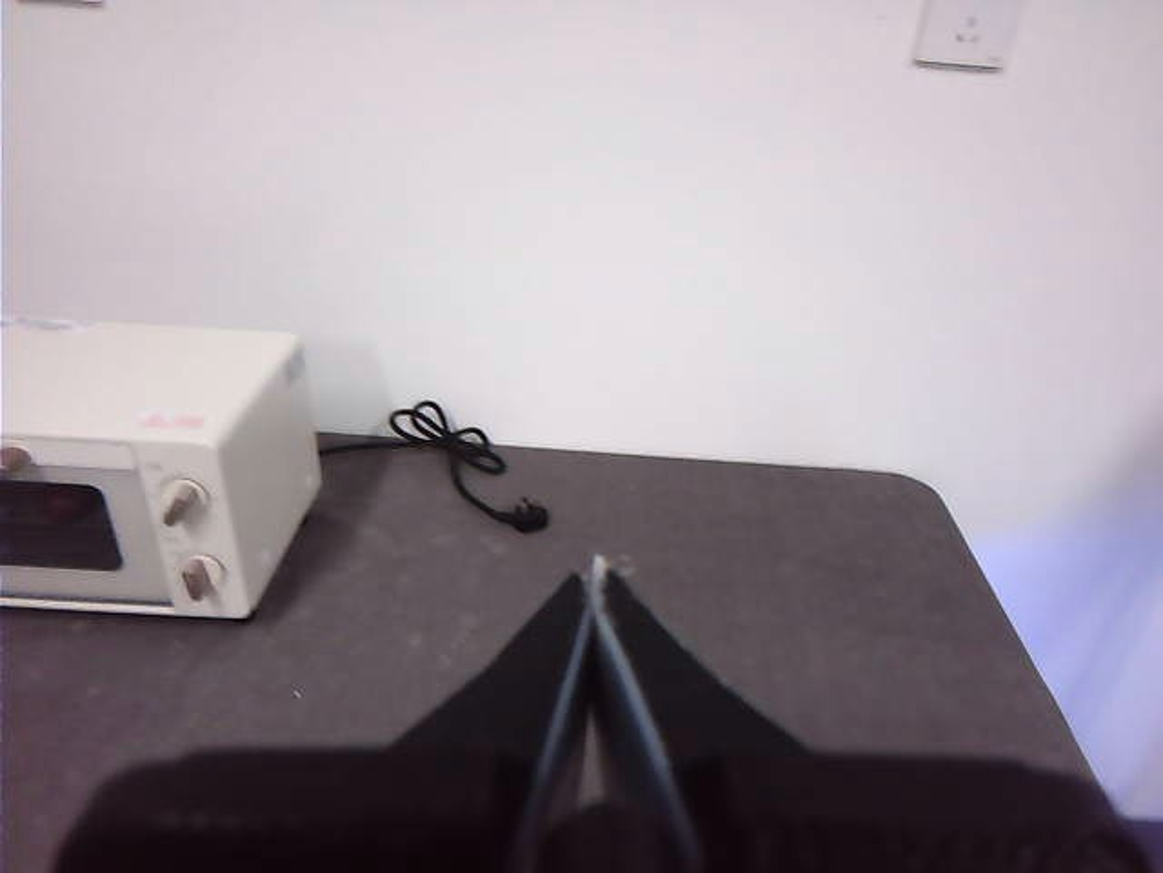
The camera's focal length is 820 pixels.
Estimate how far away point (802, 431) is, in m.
0.998
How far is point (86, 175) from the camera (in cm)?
85.0
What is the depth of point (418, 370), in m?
0.961
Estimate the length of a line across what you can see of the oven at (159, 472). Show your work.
Actual size: about 25.6 cm
Edges: (157, 614), (162, 327)
Size in the image = sqrt((162 - 157)^2 + (614 - 327)^2) = 287 px
